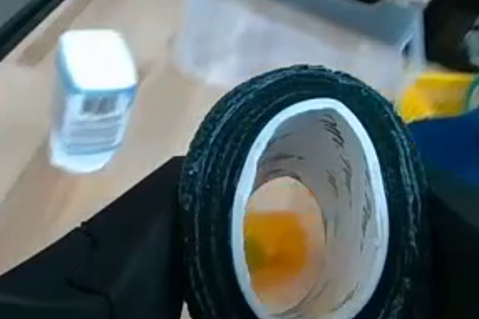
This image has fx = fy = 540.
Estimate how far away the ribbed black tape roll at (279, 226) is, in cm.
8.4
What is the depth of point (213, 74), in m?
0.450
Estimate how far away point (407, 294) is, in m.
0.081
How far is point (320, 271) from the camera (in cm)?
9.9
